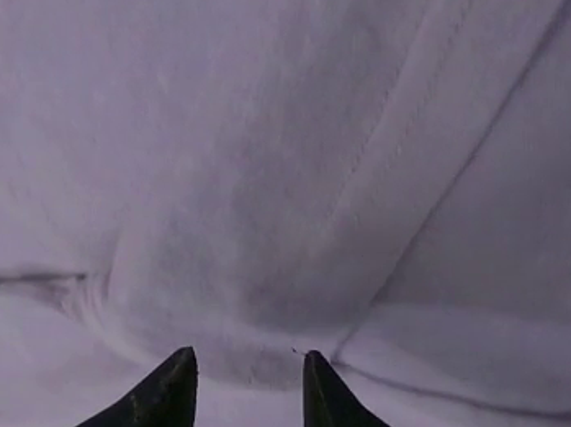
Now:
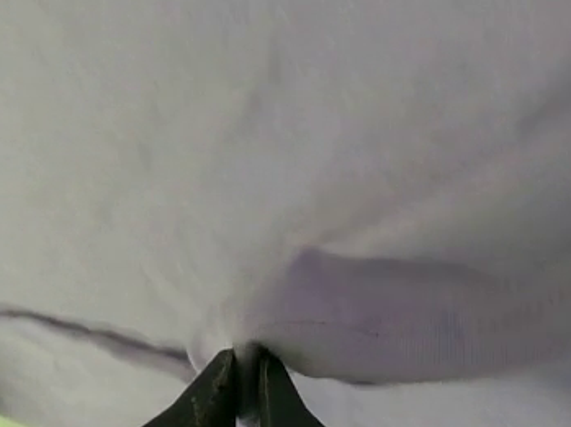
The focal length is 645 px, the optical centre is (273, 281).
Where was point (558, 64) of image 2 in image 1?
out of view
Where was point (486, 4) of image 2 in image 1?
out of view
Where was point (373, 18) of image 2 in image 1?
out of view
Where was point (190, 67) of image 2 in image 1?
out of view
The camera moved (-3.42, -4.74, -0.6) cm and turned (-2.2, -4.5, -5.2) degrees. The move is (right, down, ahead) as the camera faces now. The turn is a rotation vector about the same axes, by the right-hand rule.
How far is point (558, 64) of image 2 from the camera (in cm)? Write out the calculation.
Match in image 1: out of view, so can't triangulate
Depth ≈ 11.0 cm
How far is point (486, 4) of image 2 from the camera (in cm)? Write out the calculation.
Match in image 1: out of view, so can't triangulate
Depth ≈ 11.2 cm
